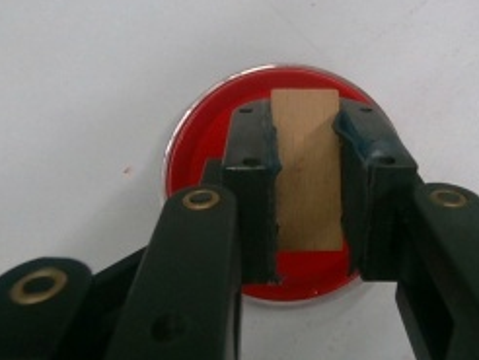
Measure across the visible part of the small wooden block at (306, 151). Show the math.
Real span ≈ 4.0 cm
Opposite edges: (305, 90), (308, 251)
Span in the image = √((308 - 305)² + (251 - 90)²) = 161 px
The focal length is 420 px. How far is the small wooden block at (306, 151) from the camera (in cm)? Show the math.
Distance = focal length · real span / span in the image = 420 · 4.0 / 161 = 10.4 cm
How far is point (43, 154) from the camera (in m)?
0.153
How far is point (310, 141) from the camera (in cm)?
10.4
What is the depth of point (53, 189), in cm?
15.1
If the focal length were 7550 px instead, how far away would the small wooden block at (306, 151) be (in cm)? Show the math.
Distance = focal length · real span / span in the image = 7550 · 4.0 / 161 = 187.6 cm
